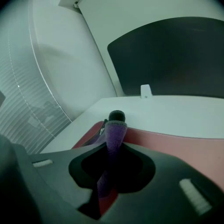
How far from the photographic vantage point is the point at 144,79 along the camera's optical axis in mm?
217

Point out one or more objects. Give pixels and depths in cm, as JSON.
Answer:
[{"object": "cloth", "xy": [114, 136], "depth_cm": 9.1}]

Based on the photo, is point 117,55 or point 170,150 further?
point 117,55

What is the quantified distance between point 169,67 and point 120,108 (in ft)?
0.769

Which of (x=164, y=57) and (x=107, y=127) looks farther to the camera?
(x=164, y=57)

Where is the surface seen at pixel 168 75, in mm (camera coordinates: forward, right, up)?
(157, 184, 117)

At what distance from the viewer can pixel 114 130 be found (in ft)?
0.304

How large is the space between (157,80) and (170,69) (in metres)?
0.057

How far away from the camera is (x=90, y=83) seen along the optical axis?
0.462m

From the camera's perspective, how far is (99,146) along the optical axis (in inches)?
3.45

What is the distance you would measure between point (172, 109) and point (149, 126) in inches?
3.73

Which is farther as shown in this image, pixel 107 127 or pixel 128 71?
pixel 128 71

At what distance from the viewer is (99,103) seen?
430mm

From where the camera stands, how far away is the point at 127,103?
0.948 feet

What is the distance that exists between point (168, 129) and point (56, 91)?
20.03 inches

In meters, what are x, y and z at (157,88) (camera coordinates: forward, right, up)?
(0.210, 0.172, 0.086)

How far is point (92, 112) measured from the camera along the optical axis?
38.0 centimetres

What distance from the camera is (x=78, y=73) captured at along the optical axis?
1.261 feet
